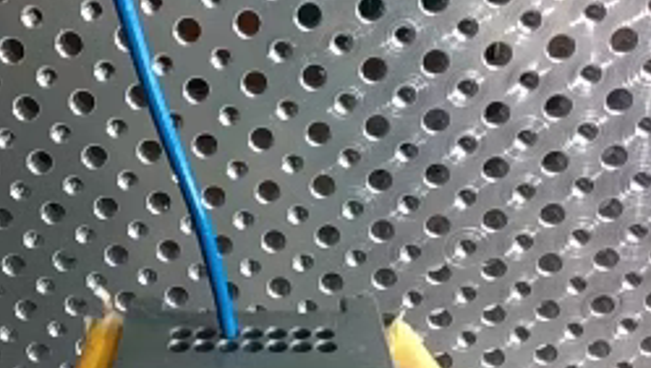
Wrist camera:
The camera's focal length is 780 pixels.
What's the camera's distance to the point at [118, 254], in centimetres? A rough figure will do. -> 29 cm.
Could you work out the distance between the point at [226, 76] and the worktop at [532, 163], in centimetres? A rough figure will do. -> About 11 cm, straight-line.
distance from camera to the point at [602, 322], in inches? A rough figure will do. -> 12 in or so.
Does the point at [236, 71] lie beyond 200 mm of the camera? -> yep
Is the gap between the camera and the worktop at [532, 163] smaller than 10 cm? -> nope
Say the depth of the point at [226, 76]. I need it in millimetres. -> I'd say 268 mm.
